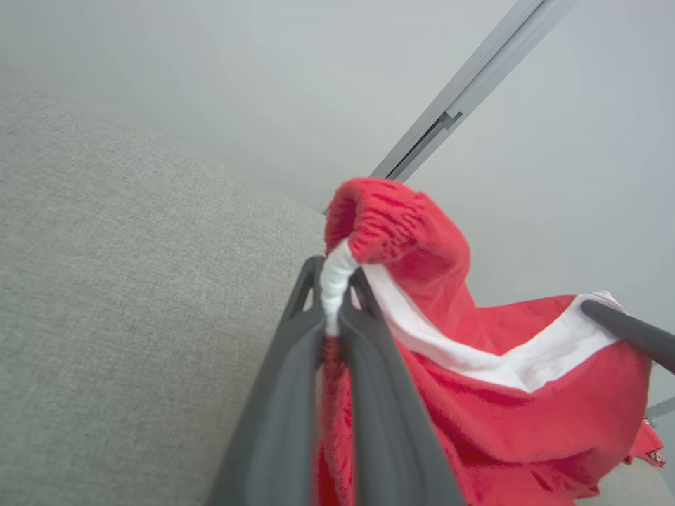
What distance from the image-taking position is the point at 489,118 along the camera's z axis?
0.572 meters

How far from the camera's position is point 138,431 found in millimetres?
144

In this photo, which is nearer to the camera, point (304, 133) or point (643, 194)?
point (304, 133)

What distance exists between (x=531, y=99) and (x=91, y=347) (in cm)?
65.6

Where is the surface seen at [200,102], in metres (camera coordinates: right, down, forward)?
(-0.220, -0.242, 0.544)

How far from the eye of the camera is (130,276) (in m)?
0.186

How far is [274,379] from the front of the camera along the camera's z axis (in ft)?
0.213

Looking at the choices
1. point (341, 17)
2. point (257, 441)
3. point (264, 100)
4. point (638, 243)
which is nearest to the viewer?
point (257, 441)

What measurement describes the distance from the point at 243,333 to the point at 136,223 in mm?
97

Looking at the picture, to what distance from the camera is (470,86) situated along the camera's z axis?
21.29 inches

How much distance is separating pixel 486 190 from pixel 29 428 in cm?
70.3

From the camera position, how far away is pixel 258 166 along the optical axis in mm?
618

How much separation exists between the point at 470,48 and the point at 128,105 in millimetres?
540

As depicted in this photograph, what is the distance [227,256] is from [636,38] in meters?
0.674

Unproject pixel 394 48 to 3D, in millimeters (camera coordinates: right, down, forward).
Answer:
(84, -304, 499)

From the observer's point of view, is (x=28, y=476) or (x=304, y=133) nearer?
(x=28, y=476)

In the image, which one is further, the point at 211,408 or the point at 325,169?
the point at 325,169

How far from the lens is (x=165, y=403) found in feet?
0.514

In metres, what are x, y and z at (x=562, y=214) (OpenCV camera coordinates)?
(0.468, -0.080, 0.707)

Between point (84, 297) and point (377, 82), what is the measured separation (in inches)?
19.75

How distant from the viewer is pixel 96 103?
0.915 feet

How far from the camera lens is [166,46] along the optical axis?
0.489m

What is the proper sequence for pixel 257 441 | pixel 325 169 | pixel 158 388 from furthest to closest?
pixel 325 169, pixel 158 388, pixel 257 441
